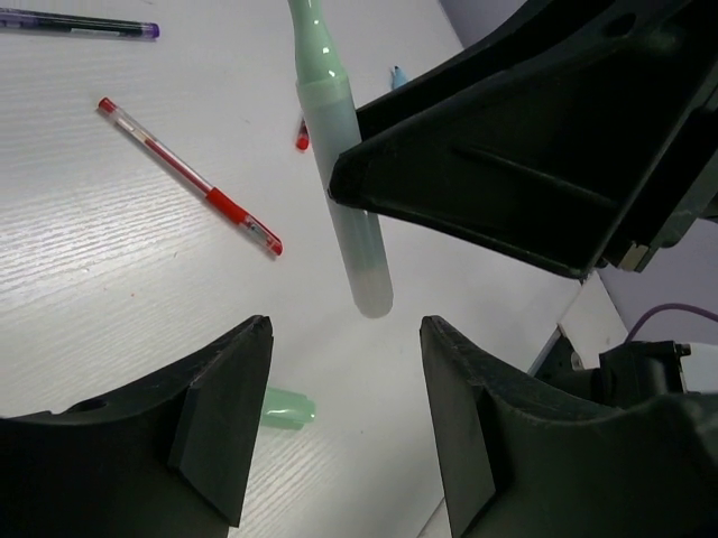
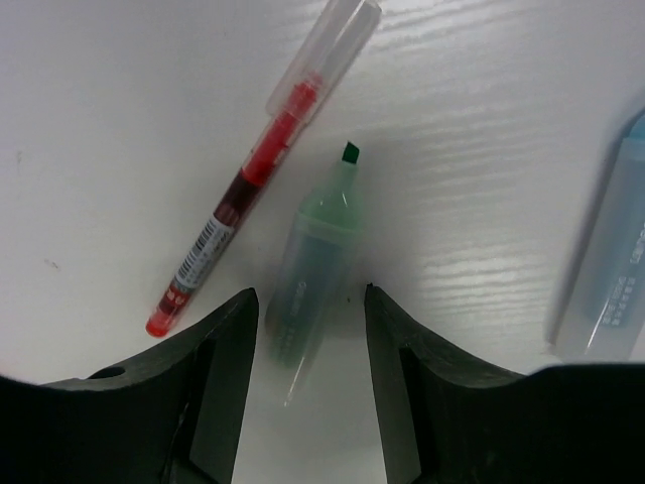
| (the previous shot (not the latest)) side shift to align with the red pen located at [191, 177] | 10.9 cm left |
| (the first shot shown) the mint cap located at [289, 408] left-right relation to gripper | Left |
